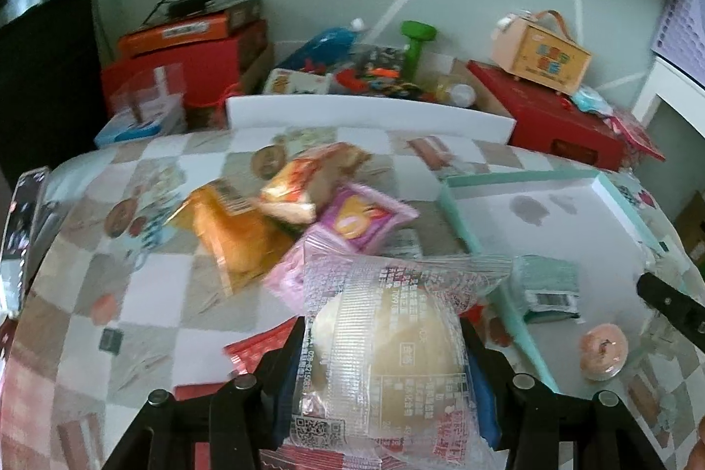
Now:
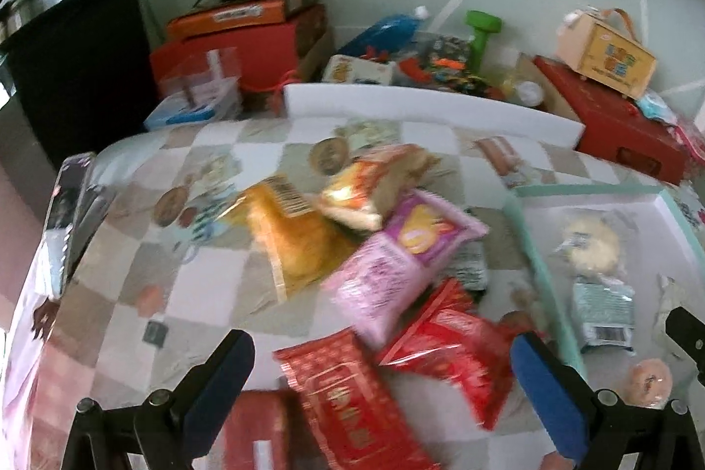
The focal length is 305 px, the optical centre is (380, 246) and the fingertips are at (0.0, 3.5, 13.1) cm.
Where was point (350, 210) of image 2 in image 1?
[286, 203]
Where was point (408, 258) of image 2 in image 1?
[344, 244]
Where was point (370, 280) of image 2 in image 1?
[309, 267]
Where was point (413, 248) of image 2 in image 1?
[347, 234]
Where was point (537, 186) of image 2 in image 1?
[470, 176]
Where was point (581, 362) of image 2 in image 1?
[526, 328]
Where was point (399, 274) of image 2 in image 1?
[336, 259]
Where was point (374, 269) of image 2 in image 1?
[312, 257]
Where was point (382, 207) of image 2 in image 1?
[316, 198]
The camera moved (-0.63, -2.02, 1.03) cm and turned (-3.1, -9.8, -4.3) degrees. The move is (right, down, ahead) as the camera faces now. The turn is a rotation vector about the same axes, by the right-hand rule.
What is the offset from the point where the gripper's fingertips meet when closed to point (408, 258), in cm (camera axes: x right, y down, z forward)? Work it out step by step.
Match in image 1: (344, 244)
Lens distortion: small
Without the rotation = (344, 244) rotated by (3.1, 9.8, 4.3) degrees = (397, 227)
Shift in y = 227 - 258 = -31 px
Pixels from centre = 227 - 246 = -19 px
Depth = (focal length × move down - pixels from centre × move ahead) / shift = (305 × (-2.02) - (-19) × 1.03) / (-31) = (-616.1 - (-19.57)) / (-31) = -596.53 / (-31) = 19.2 cm
Right of the camera = (x - centre x) × depth / focal length = (408 - 380) × 19.2 / 305 = 1.8 cm
Down from the camera = (y - centre y) × depth / focal length = (258 - 246) × 19.2 / 305 = 0.8 cm
Offset = (right, down, depth) - fingertips = (1.8, 0.8, 19.2) - (0.0, 3.5, 13.1) = (1.8, -2.7, 6.1) cm
Between the fingers? no
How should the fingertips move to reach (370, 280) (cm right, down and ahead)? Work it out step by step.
Match in image 1: (309, 267)
Lens distortion: small
Without the rotation = (309, 267) rotated by (3.1, 9.8, 4.3) degrees = (362, 247)
Shift in y = 247 - 280 = -33 px
Pixels from centre = 247 - 246 = 1 px
Depth = (focal length × move down - pixels from centre × move ahead) / shift = (305 × (-2.02) - 1 × 1.03) / (-33) = (-616.1 - 1.03) / (-33) = -617.13 / (-33) = 18.7 cm
Right of the camera = (x - centre x) × depth / focal length = (370 - 380) × 18.7 / 305 = -0.6 cm
Down from the camera = (y - centre y) × depth / focal length = (280 - 246) × 18.7 / 305 = 2.1 cm
Offset = (right, down, depth) - fingertips = (-0.6, 2.1, 18.7) - (0.0, 3.5, 13.1) = (-0.6, -1.4, 5.6) cm
Between the fingers? no
